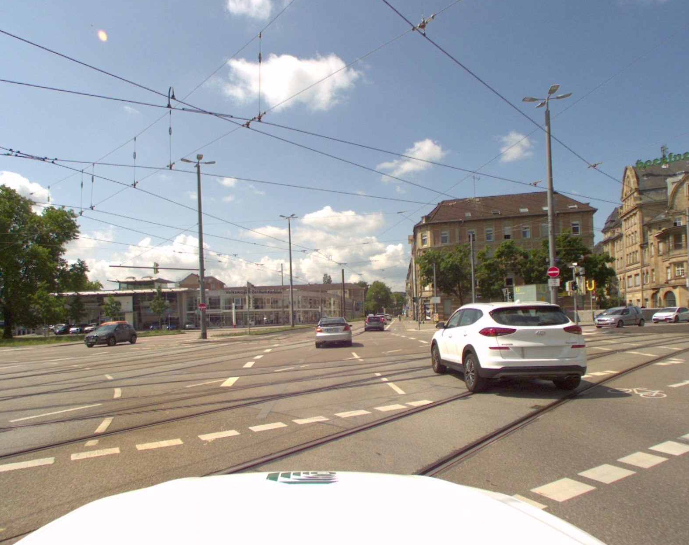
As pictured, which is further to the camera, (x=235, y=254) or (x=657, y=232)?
(x=657, y=232)

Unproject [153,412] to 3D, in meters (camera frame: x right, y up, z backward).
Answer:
(-3.03, -2.17, -6.28)

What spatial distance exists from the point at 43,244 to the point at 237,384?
2336 inches

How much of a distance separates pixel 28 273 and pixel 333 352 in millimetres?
51492

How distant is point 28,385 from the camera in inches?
367

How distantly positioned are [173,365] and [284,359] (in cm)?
362

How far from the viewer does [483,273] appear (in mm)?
64892

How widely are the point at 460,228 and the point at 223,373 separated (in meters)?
63.0

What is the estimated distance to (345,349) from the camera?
679 inches

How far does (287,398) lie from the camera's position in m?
7.29

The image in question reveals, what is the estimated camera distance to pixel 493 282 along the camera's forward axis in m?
62.6

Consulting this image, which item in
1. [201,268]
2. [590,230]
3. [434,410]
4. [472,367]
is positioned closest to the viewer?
[434,410]

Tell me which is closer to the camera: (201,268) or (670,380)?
(670,380)

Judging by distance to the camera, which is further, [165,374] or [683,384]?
[165,374]

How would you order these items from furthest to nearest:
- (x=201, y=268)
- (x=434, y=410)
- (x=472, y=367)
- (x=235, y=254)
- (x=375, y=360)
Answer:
1. (x=201, y=268)
2. (x=235, y=254)
3. (x=375, y=360)
4. (x=472, y=367)
5. (x=434, y=410)

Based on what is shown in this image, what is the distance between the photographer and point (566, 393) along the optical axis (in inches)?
300

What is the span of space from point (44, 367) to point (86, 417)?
10.2 metres

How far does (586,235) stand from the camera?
2643 inches

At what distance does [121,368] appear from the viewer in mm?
12552

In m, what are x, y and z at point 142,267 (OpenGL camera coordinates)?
(-16.24, 0.43, -32.48)

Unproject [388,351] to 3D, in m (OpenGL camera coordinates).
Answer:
(1.63, -3.05, -16.72)

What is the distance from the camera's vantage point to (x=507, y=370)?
708 centimetres

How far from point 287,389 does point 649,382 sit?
6870mm
